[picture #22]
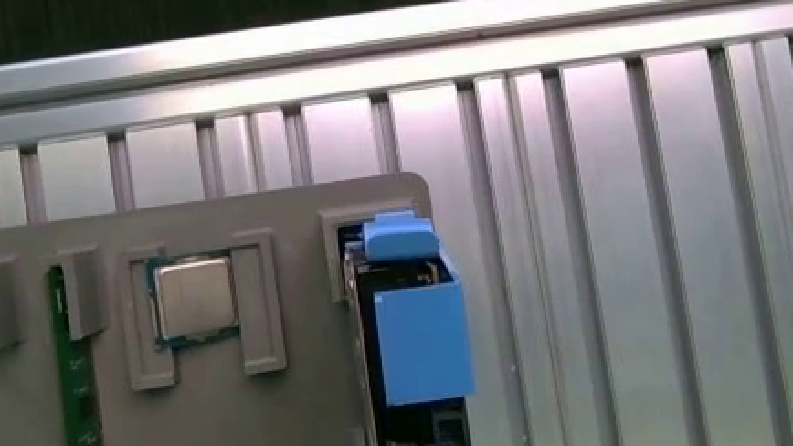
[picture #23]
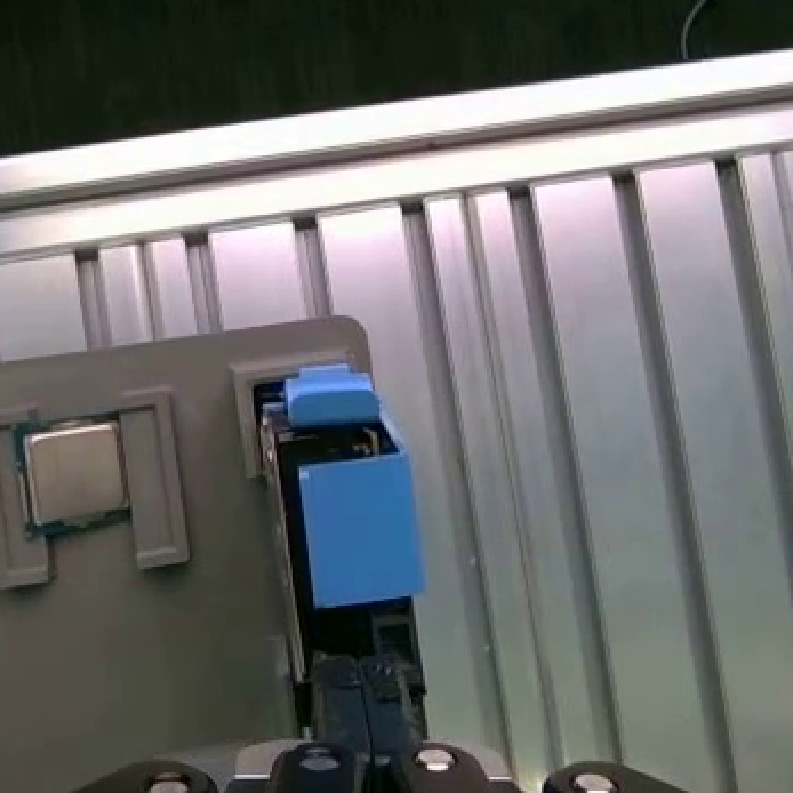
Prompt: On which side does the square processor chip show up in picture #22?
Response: Left

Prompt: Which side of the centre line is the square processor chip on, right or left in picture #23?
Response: Left

